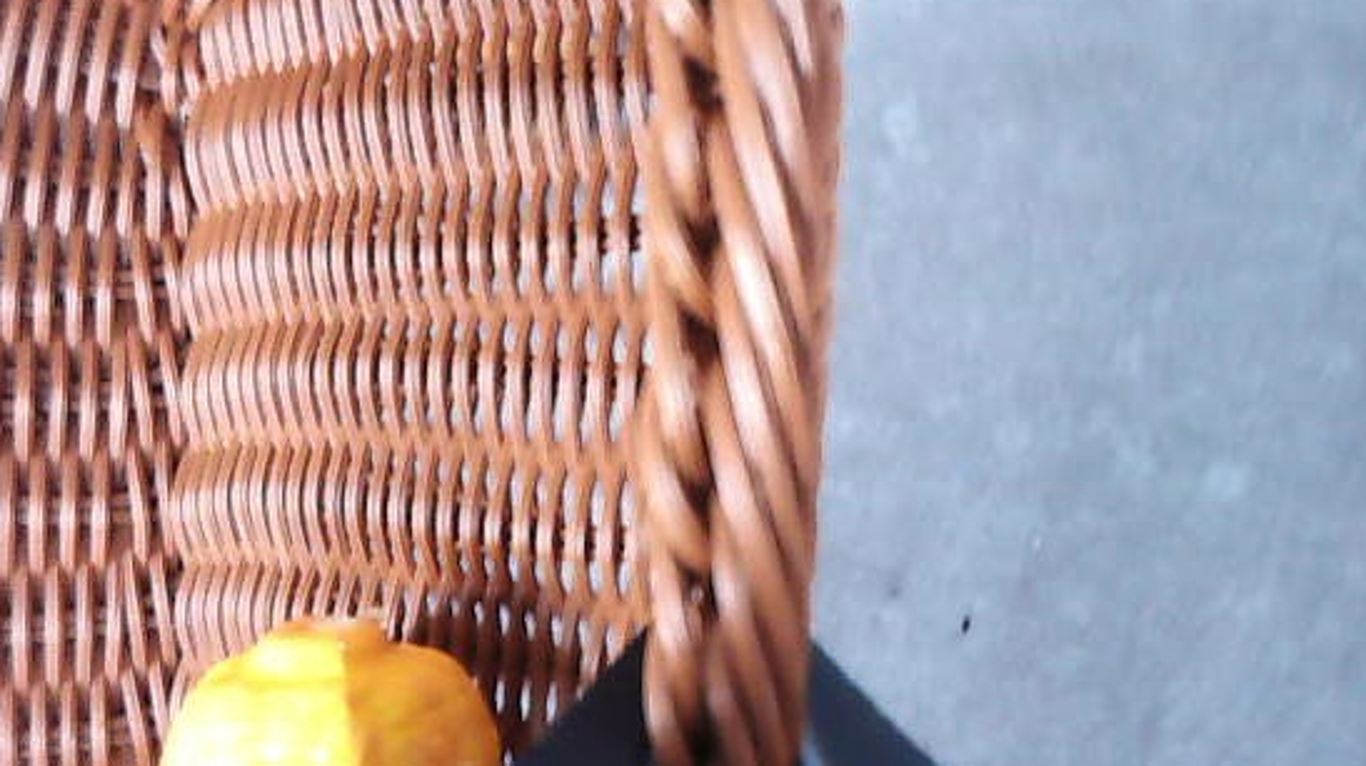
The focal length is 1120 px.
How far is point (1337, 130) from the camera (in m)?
0.343
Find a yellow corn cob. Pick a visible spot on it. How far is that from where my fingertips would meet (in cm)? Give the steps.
Where the fingertips would meet: pixel (735, 635), depth ≈ 13.4 cm
Yellow corn cob: pixel (320, 744), depth ≈ 14.5 cm
Forward = object depth − fingertip depth = 14.5 − 13.4 = 1.1 cm
Right of the fingertips ≈ -5.3 cm
Down from the fingertips ≈ 1.6 cm
Total distance = √(forward² + right² + down²) = √(1.1² + (-5.3)² + 1.6²) = 5.6 cm
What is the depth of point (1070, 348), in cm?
35.4
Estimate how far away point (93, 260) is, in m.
0.226
